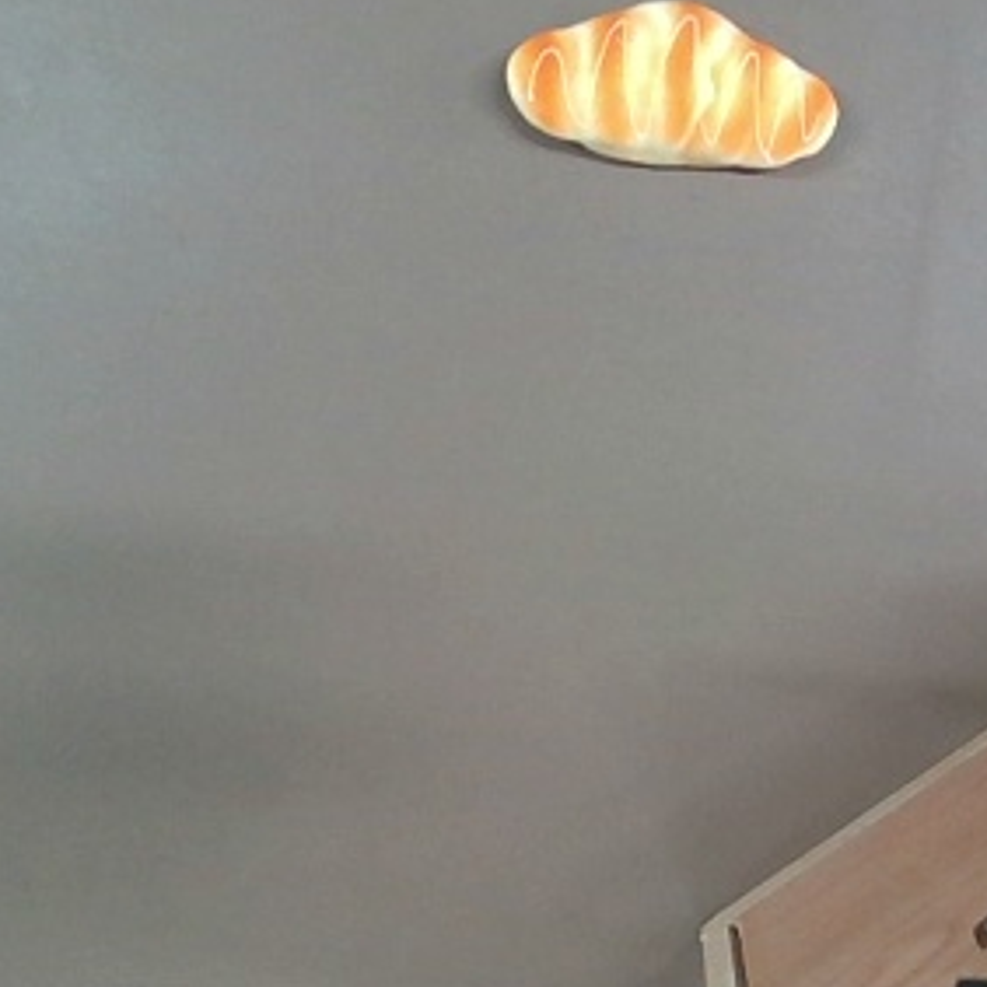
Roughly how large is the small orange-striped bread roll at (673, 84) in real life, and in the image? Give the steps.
Physical size: about 12.8 cm
Edges: (509, 84), (827, 84)
Size in the image = 827 - 509 = 318 px
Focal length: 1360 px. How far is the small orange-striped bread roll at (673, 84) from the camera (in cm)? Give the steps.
Distance = focal length * physical size / size in the image = 1360 * 12.8 / 318 = 54.7 cm
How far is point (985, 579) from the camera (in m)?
0.591
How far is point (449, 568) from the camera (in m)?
0.589
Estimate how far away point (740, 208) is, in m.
0.571
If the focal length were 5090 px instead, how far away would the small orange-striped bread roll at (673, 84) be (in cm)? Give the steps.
Distance = focal length * physical size / size in the image = 5090 * 12.8 / 318 = 204.9 cm
